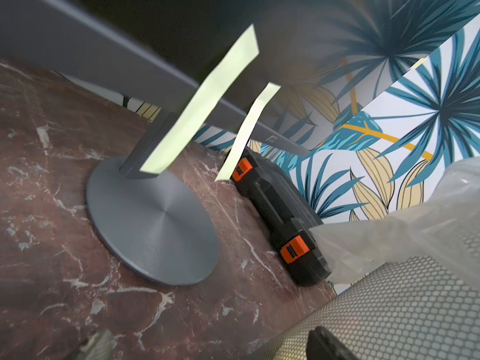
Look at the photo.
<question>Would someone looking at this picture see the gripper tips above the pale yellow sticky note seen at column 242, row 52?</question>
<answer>No</answer>
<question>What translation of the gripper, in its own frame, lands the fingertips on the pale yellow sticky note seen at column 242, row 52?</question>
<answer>Right 0.015 m, up 0.098 m and forward 0.058 m</answer>
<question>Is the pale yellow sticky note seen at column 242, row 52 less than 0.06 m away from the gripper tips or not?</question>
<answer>No</answer>
